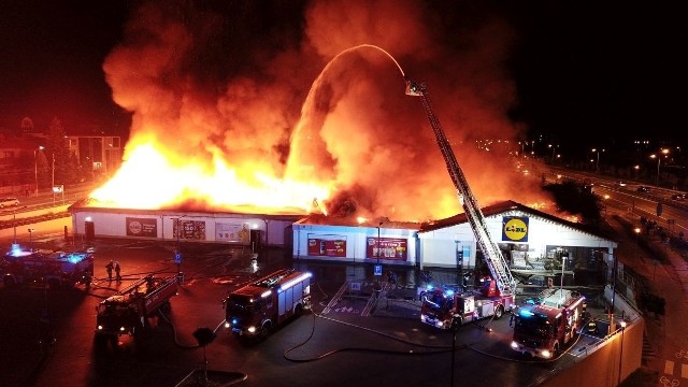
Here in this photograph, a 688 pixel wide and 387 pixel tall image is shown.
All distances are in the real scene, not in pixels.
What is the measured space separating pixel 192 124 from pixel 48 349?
95.2 ft

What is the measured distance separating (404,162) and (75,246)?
25.7m

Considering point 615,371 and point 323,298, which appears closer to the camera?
point 615,371

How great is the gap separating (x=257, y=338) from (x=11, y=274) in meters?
15.2

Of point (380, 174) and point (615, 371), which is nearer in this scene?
point (615, 371)

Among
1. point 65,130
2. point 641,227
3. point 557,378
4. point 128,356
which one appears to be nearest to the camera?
point 557,378

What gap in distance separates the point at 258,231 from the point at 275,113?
13938 mm

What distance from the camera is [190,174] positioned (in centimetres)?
4416

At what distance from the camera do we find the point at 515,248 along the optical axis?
30.2 metres

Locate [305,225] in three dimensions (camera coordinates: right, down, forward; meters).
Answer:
(-2.37, 1.97, 31.33)

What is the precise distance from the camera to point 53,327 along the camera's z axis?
65.9ft

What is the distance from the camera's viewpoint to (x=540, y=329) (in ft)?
57.1

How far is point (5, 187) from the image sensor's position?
57.7 m

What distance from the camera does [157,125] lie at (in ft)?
146

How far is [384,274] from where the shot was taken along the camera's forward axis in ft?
94.2

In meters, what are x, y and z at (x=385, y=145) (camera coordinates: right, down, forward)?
(3.57, -4.12, 43.53)

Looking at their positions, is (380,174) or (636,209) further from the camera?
(636,209)

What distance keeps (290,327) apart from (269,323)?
138cm

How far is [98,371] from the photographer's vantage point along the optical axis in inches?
650

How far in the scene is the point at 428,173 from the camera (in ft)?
142

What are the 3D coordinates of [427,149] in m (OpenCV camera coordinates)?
(7.57, -3.96, 45.91)

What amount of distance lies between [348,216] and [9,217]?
29.7 meters

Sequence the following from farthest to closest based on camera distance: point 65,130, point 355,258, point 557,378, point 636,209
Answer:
point 65,130, point 636,209, point 355,258, point 557,378
